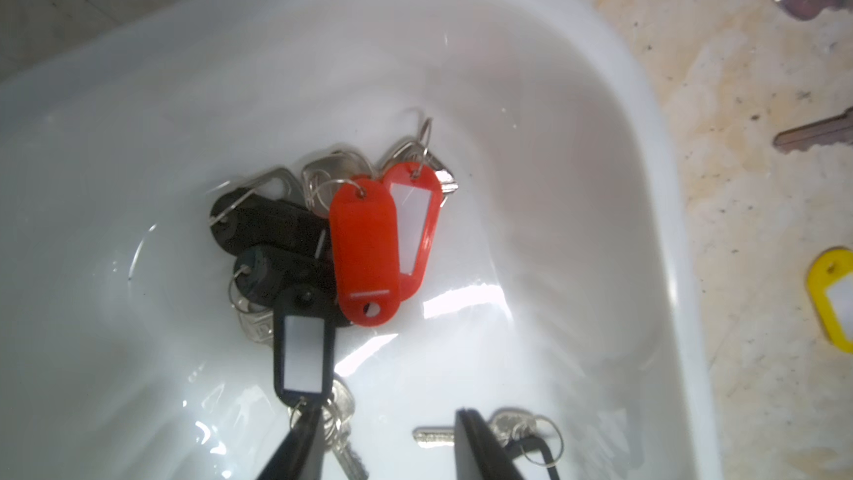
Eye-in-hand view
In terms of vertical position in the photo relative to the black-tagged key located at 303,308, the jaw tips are further down.
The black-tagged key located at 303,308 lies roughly 4.7 centimeters from the fingertips.
